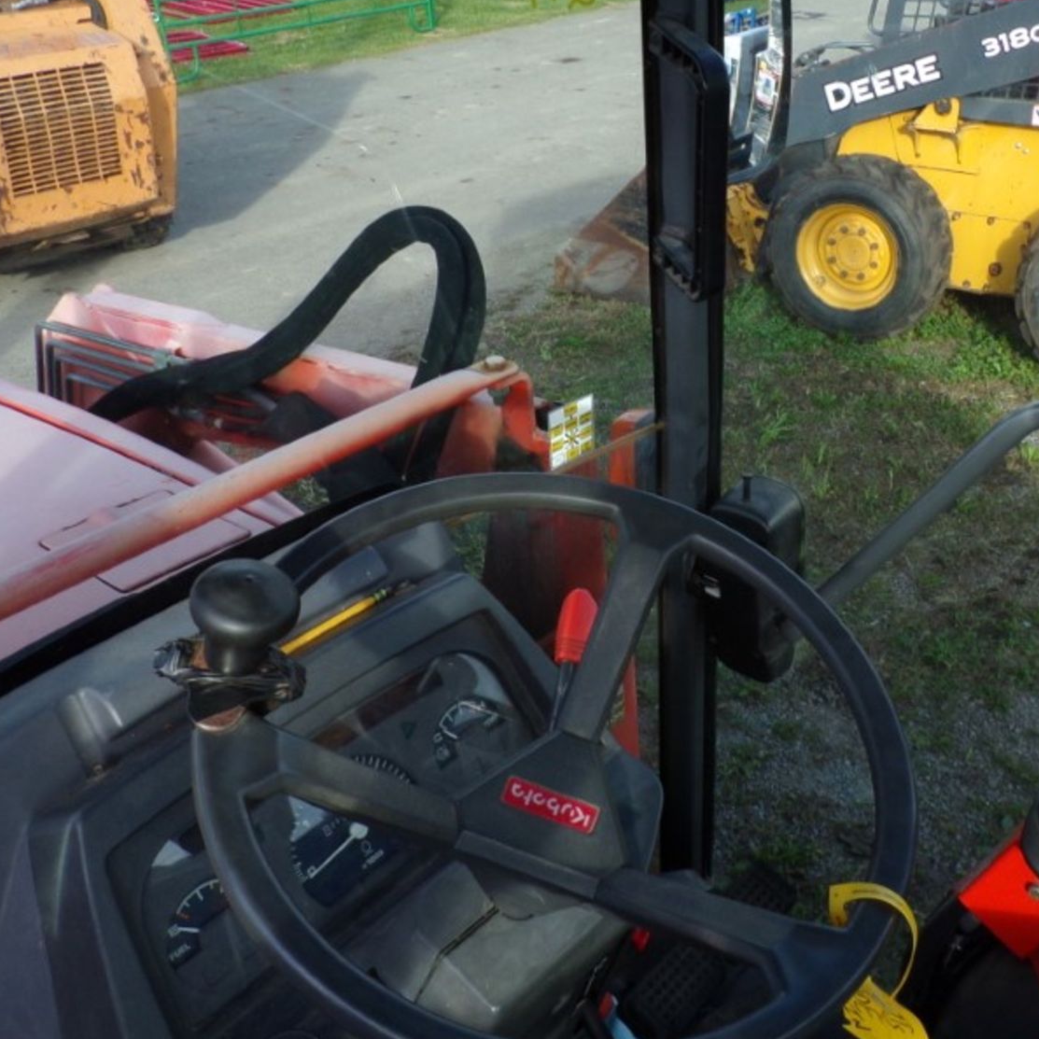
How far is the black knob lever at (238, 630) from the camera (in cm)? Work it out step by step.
Endpoints: (226, 560), (225, 717)
Physical span ≈ 12.4 cm
Span in pixels = √((226 - 225)² + (717 - 560)²) = 157 px
Focal length ≈ 1230 px
Depth = focal length · physical span / span in pixels = 1230 · 12.4 / 157 = 97.1 cm
